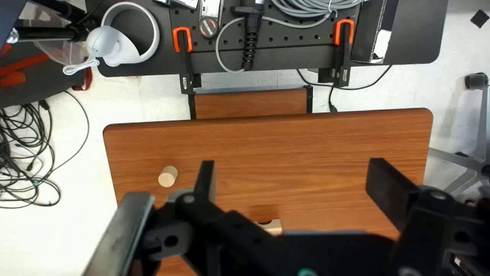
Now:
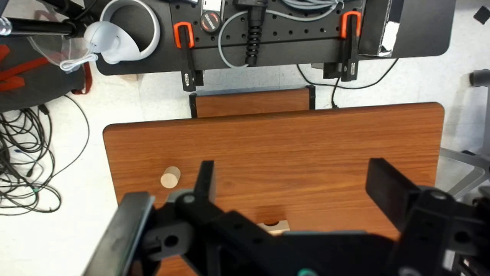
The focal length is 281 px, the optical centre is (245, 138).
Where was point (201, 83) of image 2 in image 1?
[199, 85]
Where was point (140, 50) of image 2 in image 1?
[140, 54]
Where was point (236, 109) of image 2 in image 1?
[234, 108]
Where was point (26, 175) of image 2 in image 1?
[26, 169]
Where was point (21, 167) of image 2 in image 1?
[21, 161]
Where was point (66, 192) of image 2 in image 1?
[65, 186]
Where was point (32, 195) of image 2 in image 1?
[32, 189]
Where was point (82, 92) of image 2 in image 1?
[83, 89]
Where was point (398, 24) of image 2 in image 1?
[390, 32]
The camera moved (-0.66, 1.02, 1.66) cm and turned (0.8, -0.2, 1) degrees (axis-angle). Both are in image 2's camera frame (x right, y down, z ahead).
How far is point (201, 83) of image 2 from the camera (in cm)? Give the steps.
Same point in image 1: (199, 85)
Lens distortion: small
With the camera's turn undone = (199, 85) rotated by (-0.8, 0.2, -1) degrees = (199, 90)
Parallax in y = 90 − 83 = 7 px, too small to triangulate
Estimated depth ≈ 52.8 cm
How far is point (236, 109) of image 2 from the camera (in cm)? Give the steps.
Same point in image 1: (234, 108)
Lens distortion: small
With the camera's turn undone = (234, 108) rotated by (-0.8, 0.2, -1) degrees = (235, 112)
Parallax in y = 112 − 109 = 3 px, too small to triangulate
Estimated depth ≈ 105.7 cm
